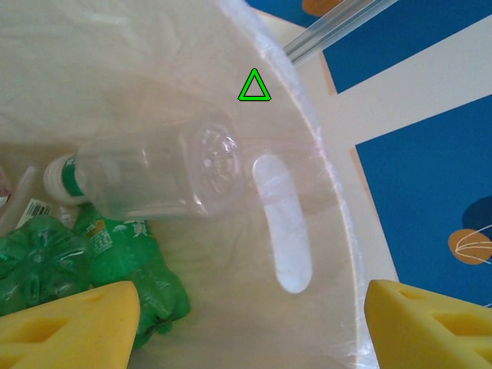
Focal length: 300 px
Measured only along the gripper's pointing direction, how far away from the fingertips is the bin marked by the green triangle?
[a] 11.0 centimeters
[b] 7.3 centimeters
a
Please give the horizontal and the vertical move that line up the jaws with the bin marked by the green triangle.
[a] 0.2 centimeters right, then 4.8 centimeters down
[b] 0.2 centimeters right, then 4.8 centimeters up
b
